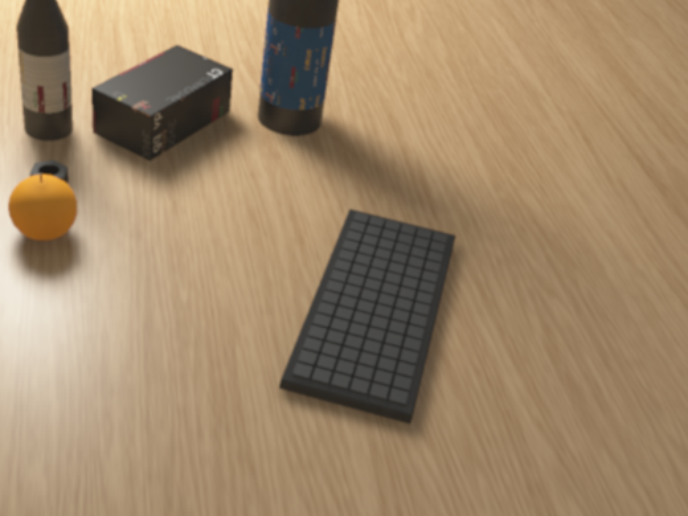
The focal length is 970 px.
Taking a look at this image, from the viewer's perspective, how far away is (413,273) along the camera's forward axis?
1071 millimetres

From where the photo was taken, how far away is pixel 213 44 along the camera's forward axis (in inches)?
57.47

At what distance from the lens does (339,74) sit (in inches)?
56.69

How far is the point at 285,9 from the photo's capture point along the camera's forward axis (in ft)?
3.885

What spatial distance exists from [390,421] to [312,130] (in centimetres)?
50.8

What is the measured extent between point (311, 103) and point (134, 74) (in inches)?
8.98

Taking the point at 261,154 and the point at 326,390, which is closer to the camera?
the point at 326,390

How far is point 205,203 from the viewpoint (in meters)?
1.147

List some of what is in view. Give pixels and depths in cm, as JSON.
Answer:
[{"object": "bottle", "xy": [44, 54], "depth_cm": 112.9}, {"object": "keyboard", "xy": [372, 318], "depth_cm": 100.8}, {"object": "box", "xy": [162, 101], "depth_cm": 118.5}]

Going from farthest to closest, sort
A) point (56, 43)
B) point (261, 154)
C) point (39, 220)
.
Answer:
point (261, 154) > point (56, 43) > point (39, 220)

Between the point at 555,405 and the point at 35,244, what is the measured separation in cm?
57.2

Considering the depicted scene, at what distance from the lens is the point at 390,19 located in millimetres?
1615

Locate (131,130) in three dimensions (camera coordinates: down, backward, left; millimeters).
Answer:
(-156, -1187, 259)

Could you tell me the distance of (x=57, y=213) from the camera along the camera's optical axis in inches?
40.05

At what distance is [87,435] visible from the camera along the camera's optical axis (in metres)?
0.855

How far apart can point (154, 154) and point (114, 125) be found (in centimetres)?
6.1

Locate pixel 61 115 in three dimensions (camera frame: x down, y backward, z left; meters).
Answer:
(-0.174, -1.189, 0.346)

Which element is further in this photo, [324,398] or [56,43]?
[56,43]
